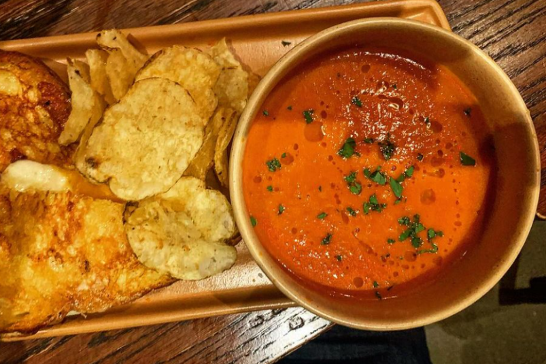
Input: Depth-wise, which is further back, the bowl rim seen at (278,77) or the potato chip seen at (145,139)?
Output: The potato chip
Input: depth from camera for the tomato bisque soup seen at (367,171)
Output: 26.8 centimetres
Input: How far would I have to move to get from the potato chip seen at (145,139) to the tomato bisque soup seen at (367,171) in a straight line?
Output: 11.6 centimetres
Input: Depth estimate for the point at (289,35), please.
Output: 34.1 centimetres
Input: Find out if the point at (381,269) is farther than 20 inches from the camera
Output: No
